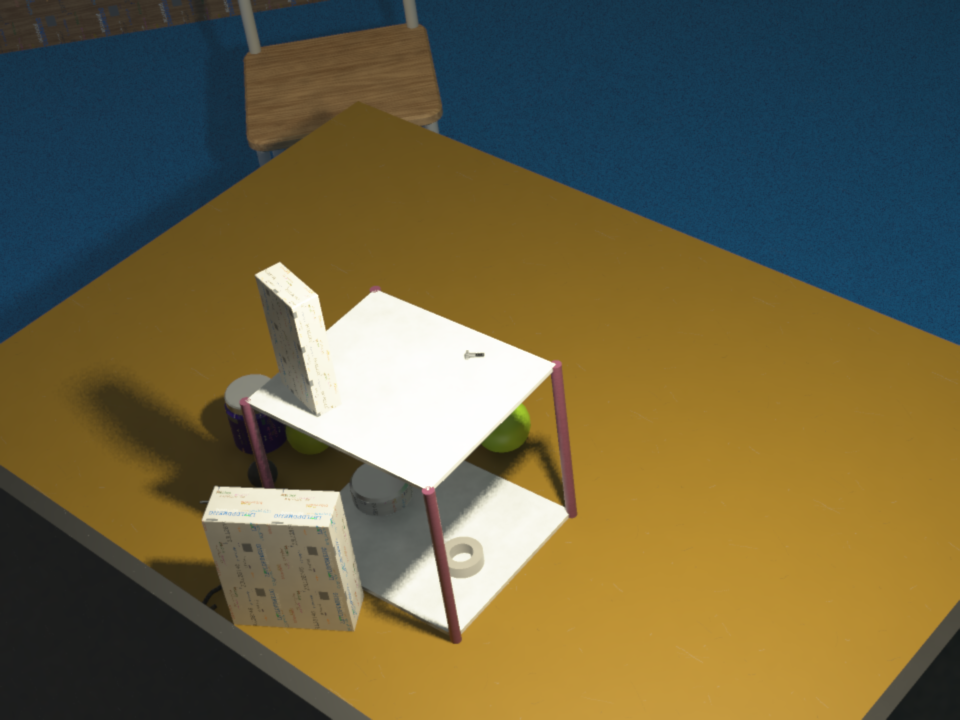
Relative to the camera, is the can located at [378, 492] nearer than the spot at [530, 13]?
Yes
Of the spot at [302, 1] and the spot at [385, 479], is the latter farther from the camera?
No
Between the spot at [833, 184] and the box located at [284, 557], what's closest to the camera? Use a full sentence.
Comparing the spot at [833, 184] with the box located at [284, 557], the nearer to the camera is the box located at [284, 557].
Camera distance of the spot at [519, 419]? [cm] Use a full sentence.
From where the picture was taken, the spot at [519, 419] is about 237 cm away.
